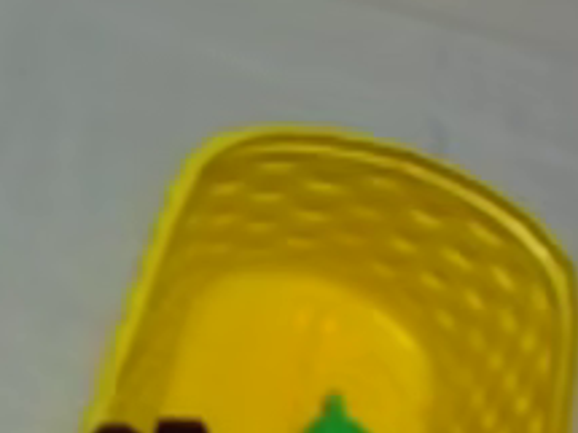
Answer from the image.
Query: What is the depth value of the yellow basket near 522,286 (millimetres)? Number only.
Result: 451
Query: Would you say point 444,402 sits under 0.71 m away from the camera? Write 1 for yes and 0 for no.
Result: 1
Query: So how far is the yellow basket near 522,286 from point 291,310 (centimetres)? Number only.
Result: 11.3
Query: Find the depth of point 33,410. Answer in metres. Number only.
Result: 0.447
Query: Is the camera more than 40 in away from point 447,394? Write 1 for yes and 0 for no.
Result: 0
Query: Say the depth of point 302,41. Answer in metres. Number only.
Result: 0.583
